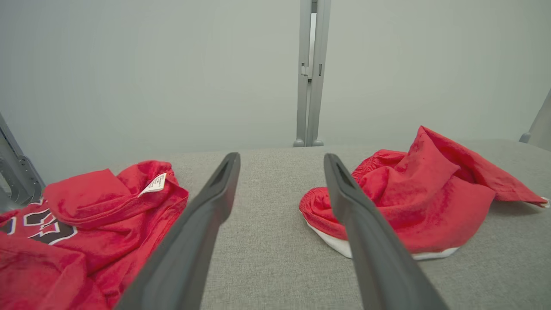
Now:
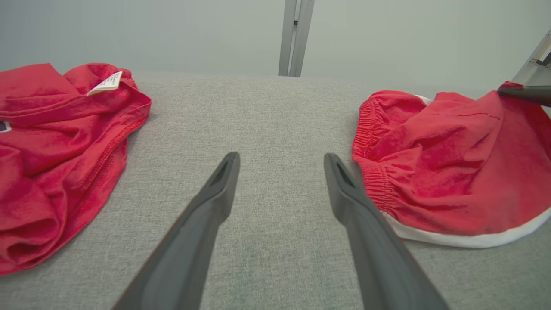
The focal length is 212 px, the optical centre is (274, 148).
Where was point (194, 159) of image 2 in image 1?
[226, 250]
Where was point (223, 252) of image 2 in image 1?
out of view
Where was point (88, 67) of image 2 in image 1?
[138, 166]
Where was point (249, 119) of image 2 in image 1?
[272, 202]
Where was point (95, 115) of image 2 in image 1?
[143, 213]
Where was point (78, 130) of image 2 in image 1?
[130, 230]
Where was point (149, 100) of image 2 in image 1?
[187, 193]
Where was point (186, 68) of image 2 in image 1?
[213, 139]
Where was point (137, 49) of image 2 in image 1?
[172, 127]
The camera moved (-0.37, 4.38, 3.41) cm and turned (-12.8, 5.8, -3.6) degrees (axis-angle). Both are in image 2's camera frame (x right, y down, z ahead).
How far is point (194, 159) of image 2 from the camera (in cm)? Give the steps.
Match in image 1: (226, 250)
Lens distortion: small
Corrected for the turn = (226, 250) rotated by (12.8, -5.8, 3.6) degrees = (203, 195)
Parallax in y = 195 - 159 = 36 px
Pixels from centre = 195 - 148 = 47 px
Depth = (focal length * move down - pixels from centre * move ahead) / parallax = (212 * 4.38 - 47 * 3.41) / 36 = (928.56 - 160.27) / 36 = 768.29 / 36 = 21.3 cm
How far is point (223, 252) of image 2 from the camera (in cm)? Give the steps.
Match in image 1: out of view, so can't triangulate
Depth by eye ~ 14.9 cm
